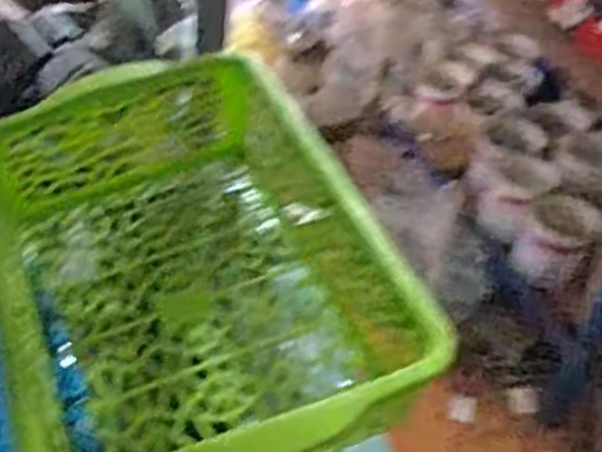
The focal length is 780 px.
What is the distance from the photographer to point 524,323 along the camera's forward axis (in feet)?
4.944

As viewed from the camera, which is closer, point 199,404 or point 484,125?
point 199,404

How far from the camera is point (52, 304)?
508mm

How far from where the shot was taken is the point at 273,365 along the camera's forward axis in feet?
1.611

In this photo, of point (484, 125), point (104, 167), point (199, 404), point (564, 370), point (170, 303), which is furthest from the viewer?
point (484, 125)

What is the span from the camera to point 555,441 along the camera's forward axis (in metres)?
1.414

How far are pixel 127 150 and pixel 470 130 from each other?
3.975ft

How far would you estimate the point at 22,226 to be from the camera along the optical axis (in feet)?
1.833

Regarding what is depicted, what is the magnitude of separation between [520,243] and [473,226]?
0.093 meters

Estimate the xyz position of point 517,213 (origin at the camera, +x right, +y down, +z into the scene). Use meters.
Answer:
(0.378, -0.026, 1.475)

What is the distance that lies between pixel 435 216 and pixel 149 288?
1116 millimetres

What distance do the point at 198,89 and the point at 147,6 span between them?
230 mm

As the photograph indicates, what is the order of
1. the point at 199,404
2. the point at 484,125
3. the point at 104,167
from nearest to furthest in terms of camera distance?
1. the point at 199,404
2. the point at 104,167
3. the point at 484,125

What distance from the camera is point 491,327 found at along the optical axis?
153.1cm

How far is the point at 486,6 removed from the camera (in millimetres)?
1956

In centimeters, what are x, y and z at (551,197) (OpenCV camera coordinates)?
(43.4, -5.4, 147.3)

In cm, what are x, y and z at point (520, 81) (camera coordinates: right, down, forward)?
(46.8, -31.9, 178.4)

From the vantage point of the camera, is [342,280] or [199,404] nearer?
[199,404]

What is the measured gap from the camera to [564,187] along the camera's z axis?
58.73 inches

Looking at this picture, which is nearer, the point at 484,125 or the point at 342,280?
the point at 342,280

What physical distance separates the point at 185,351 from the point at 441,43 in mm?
1581

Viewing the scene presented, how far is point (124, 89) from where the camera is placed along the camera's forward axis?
0.543m

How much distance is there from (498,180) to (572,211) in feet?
0.451
